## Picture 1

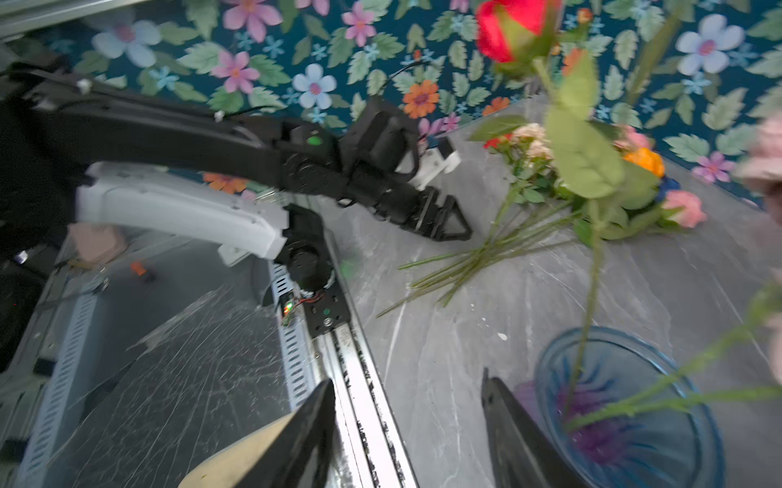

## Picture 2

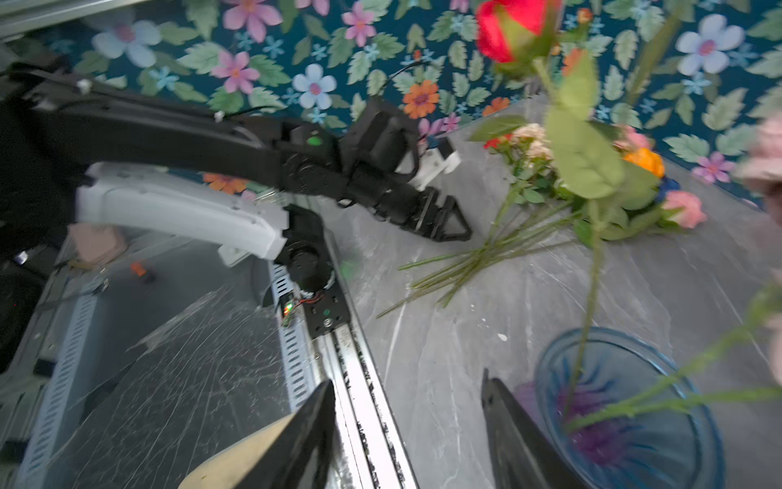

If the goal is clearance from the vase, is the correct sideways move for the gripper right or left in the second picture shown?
left

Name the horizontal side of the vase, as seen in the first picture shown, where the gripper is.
left

